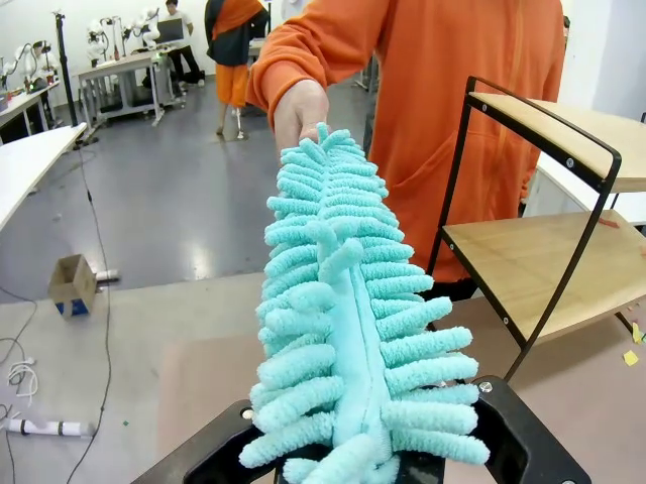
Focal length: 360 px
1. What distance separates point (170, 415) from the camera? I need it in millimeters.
About 402 mm.
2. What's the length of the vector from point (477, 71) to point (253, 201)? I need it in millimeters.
About 2127 mm.
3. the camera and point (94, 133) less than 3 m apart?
No.
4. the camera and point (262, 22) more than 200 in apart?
No.
